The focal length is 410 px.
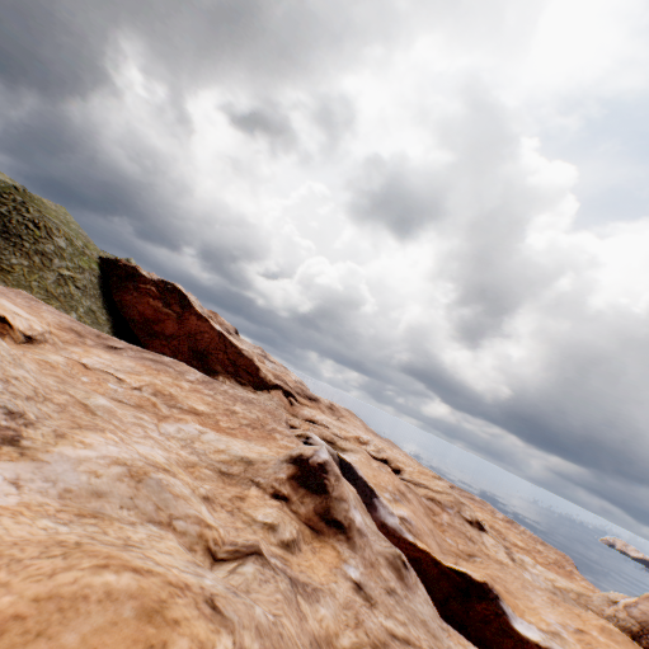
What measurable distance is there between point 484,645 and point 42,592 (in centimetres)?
2508

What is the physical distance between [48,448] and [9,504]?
2.94m

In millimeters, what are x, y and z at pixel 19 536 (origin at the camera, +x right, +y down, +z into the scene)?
(-5787, 4038, 7037)

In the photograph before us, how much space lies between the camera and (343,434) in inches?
1750

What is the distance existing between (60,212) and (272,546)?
50.7m

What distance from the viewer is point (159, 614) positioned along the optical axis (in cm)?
613

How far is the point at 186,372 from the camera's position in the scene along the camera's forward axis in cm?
3069

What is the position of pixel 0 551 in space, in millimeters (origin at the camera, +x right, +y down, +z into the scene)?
(-5455, 3839, 6203)

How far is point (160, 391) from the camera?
25.4m

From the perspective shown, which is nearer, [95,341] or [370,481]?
[370,481]

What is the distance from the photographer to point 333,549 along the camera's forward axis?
16.2 metres

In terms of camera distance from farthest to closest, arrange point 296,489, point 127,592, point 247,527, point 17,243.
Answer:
1. point 17,243
2. point 296,489
3. point 247,527
4. point 127,592

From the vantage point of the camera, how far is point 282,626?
8.63 metres

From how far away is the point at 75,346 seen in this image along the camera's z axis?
2663 cm

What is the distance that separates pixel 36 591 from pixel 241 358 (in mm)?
42899

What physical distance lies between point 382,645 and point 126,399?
56.7 ft

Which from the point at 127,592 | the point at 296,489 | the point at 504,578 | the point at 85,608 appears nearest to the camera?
the point at 85,608

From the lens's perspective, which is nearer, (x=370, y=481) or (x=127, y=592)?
(x=127, y=592)

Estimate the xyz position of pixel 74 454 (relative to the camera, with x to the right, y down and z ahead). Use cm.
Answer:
(-739, 385, 1123)

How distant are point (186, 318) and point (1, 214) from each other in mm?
19693

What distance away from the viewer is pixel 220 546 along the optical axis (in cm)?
1167

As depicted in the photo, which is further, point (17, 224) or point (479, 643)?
point (17, 224)

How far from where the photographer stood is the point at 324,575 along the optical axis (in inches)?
563
